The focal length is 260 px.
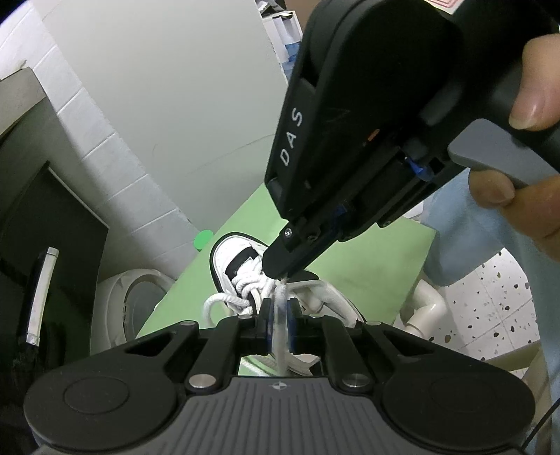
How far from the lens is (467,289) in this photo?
54.4 cm

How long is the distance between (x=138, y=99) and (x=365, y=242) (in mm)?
403

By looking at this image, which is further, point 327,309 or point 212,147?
point 212,147

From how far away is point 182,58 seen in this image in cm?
28.1

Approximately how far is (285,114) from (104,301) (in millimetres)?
509

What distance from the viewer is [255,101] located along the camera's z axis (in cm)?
36.7

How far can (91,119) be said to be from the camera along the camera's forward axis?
301mm

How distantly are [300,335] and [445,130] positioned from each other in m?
0.097

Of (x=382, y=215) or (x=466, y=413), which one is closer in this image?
(x=466, y=413)

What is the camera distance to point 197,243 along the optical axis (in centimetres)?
50.7

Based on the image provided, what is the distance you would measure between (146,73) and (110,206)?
0.906 feet

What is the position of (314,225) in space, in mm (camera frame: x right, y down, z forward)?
(15, -9, 115)

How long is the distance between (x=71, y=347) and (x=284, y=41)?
0.952 m

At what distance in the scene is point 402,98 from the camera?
6.3 cm

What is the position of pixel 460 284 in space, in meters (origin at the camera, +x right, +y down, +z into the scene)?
(0.469, 0.103, 0.558)

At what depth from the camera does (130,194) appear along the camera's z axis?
437 mm

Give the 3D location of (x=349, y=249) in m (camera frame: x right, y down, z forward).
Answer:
(0.093, 0.006, 0.347)

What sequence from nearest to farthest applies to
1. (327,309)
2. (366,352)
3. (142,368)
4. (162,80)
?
1. (142,368)
2. (366,352)
3. (327,309)
4. (162,80)

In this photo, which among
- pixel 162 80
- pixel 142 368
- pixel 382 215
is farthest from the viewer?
pixel 162 80

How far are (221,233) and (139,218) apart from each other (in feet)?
0.671

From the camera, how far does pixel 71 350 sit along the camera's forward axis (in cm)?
25.8

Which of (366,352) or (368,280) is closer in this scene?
(366,352)

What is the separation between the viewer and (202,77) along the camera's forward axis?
31.5cm
